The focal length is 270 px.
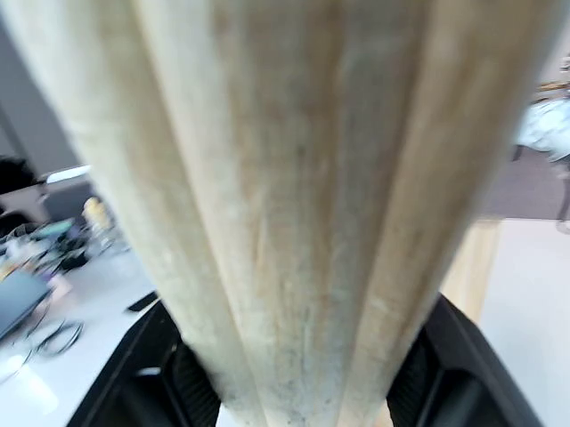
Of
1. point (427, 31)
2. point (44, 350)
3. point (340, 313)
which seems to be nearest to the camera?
point (427, 31)

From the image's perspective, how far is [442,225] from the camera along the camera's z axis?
0.133ft

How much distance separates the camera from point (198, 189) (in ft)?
0.13

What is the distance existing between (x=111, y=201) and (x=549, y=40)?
6.2 cm

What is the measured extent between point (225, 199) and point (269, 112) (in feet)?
0.04

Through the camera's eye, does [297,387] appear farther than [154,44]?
Yes

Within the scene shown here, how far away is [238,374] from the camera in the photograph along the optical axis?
0.06m

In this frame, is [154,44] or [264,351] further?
[264,351]

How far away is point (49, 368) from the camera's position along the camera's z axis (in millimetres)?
517

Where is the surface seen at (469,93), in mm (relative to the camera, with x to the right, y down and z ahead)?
(21, -16, 32)

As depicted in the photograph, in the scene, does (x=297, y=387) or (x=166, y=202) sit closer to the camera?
(x=166, y=202)

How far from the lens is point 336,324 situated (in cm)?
5.2

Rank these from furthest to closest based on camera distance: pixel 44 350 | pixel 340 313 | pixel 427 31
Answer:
pixel 44 350, pixel 340 313, pixel 427 31

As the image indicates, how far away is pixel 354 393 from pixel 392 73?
0.219 ft

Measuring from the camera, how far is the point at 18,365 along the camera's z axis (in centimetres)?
54.0

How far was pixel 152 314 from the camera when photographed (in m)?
0.06

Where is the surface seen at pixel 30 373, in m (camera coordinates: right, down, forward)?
(-0.511, 0.275, 0.514)

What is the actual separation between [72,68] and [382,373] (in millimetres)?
74

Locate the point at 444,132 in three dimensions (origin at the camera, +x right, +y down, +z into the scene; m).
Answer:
(0.019, -0.012, 0.034)

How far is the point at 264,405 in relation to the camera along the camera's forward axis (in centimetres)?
7.0

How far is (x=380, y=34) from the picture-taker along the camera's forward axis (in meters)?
0.03

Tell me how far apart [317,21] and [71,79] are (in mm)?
30
